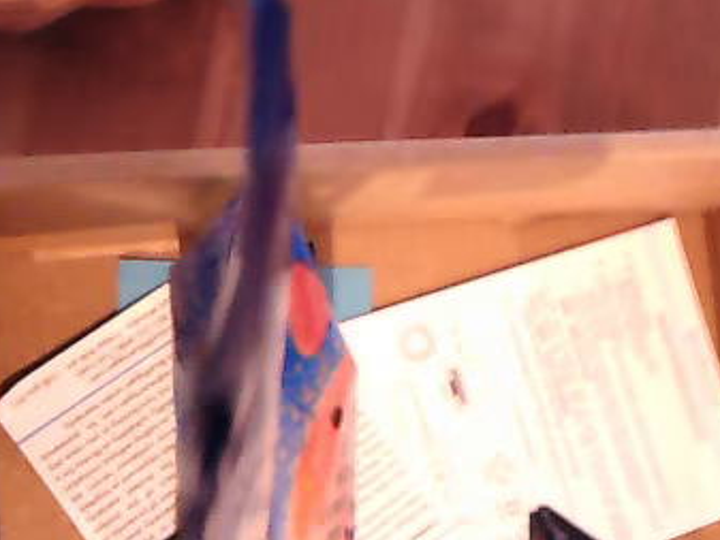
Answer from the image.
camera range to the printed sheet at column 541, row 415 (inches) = 9.8
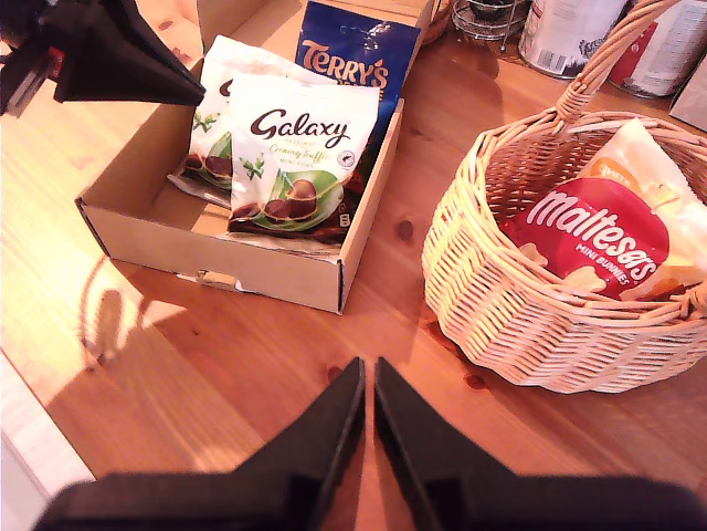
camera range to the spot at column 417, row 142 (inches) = 20.4
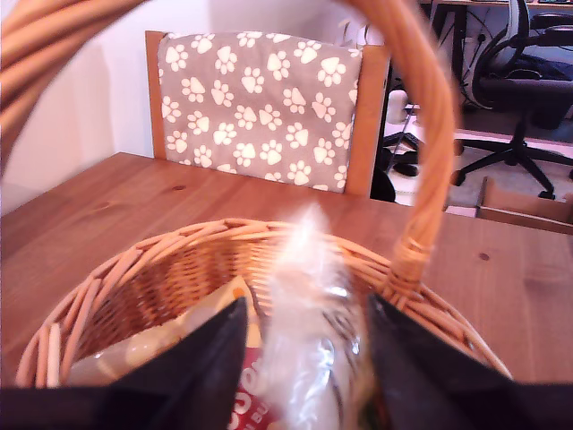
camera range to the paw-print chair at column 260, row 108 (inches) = 20.5
